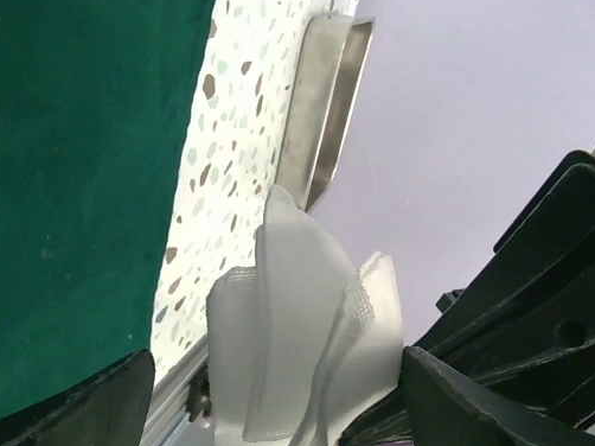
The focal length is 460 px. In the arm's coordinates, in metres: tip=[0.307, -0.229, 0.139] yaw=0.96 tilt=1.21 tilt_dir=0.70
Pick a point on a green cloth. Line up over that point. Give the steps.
Green cloth: pixel (53, 89)
Where the gripper would land: (277, 350)
Offset right in the picture ≈ 0.063 m (measured in the arm's xy plane; from this camera angle, the point appears left of the landing spot)
Offset up in the picture ≈ 0.013 m
Picture right, in the arm's axes = (cos(yaw), sin(yaw)) = (cos(0.96), sin(0.96)) = (0.574, 0.819)
Picture up, in the arm's axes = (-sin(yaw), cos(yaw)) = (-0.819, 0.574)
Move = offset right · picture right + offset up · picture up = 0.063 · (0.574, 0.819) + 0.013 · (-0.819, 0.574) = (0.026, 0.059) m
Target = tip + move = (0.307, -0.229) + (0.026, 0.059) = (0.333, -0.170) m
Distance to move = √(0.026² + 0.059²) = 0.064 m
Lined up to begin with (within 0.02 m)? 0.064 ≥ 0.02, so no
